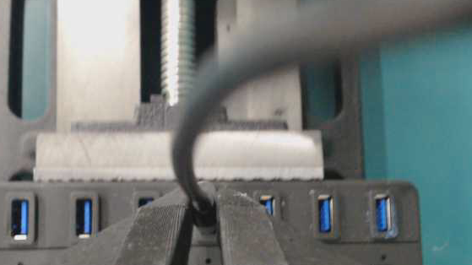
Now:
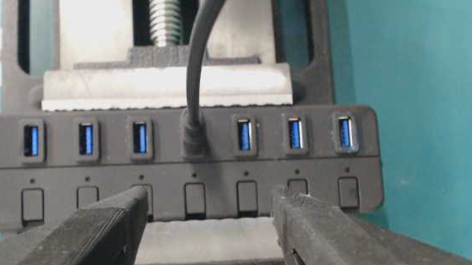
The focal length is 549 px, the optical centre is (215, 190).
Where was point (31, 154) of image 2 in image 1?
[20, 233]
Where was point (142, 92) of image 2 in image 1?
[150, 160]
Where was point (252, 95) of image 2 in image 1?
[277, 168]
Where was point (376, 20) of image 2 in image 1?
[411, 64]
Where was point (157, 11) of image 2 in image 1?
[169, 61]
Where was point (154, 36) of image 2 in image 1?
[164, 91]
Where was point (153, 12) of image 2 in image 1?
[164, 62]
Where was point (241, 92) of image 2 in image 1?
[264, 163]
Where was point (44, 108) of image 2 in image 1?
[36, 177]
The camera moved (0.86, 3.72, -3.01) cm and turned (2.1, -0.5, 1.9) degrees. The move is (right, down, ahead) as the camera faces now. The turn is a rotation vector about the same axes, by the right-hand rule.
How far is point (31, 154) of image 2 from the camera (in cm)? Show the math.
Same point in image 1: (20, 233)
Lens distortion: small
Corrected for the turn = (20, 233) rotated by (-2.1, 0.5, -1.9) degrees = (27, 260)
Shift in y = 260 - 154 = 106 px
Pixels from centre = 260 - 190 = 70 px
Depth = (focal length · move down - pixels from centre · move ahead) / shift = (549 · 3.72 - 70 · (-3.01)) / 106 = (2042.28 - (-210.7)) / 106 = 2252.98 / 106 = 21.3 cm
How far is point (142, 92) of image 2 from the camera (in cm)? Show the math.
Same point in image 1: (150, 160)
Lens distortion: small
Corrected for the turn = (150, 160) rotated by (-2.1, 0.5, -1.9) degrees = (154, 182)
Shift in y = 182 - 92 = 90 px
Pixels from centre = 182 - 190 = -8 px
Depth = (focal length · move down - pixels from centre · move ahead) / shift = (549 · 3.72 - (-8) · (-3.01)) / 90 = (2042.28 - 24.08) / 90 = 2018.2 / 90 = 22.4 cm
